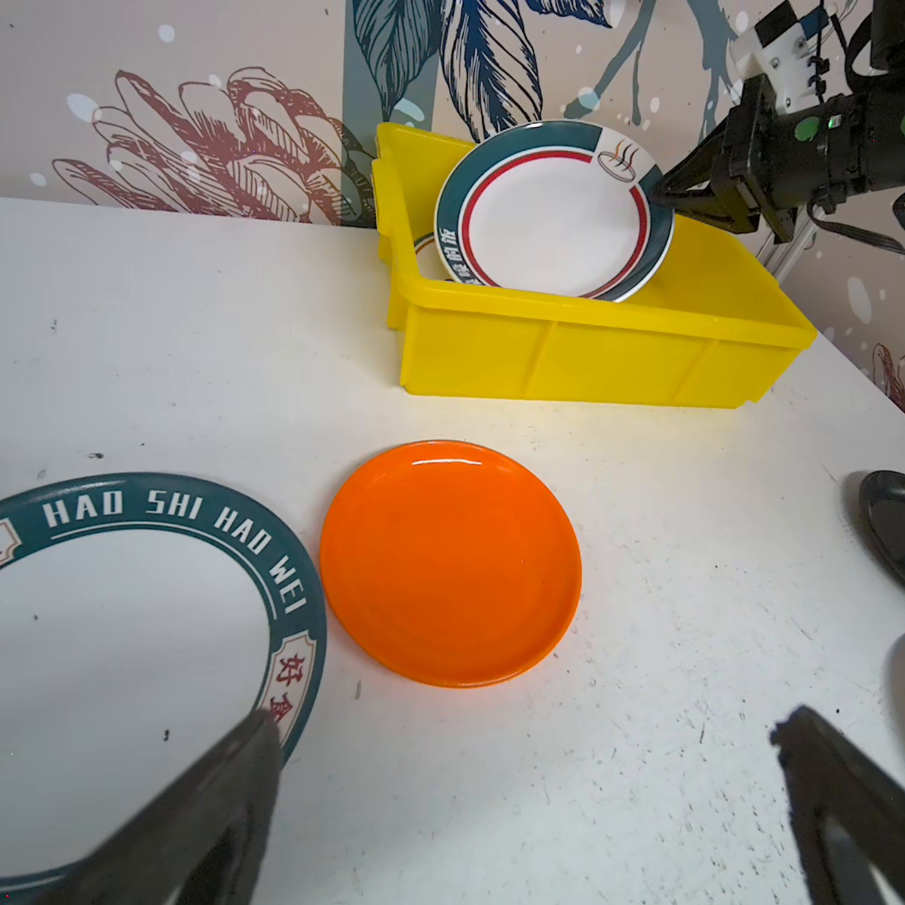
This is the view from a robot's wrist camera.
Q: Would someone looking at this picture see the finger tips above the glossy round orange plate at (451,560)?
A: No.
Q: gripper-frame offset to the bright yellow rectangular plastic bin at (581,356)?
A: Move 4.3 cm to the right, 3.6 cm down and 32.3 cm forward.
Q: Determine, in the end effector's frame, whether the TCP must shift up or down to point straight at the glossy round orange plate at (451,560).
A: To aim directly at the glossy round orange plate at (451,560), the end effector must shift, in its own frame, down.
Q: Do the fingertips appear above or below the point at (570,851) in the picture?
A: In the picture, the fingertips are above the point at (570,851).
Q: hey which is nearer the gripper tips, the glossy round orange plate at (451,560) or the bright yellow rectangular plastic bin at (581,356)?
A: I'd say the glossy round orange plate.
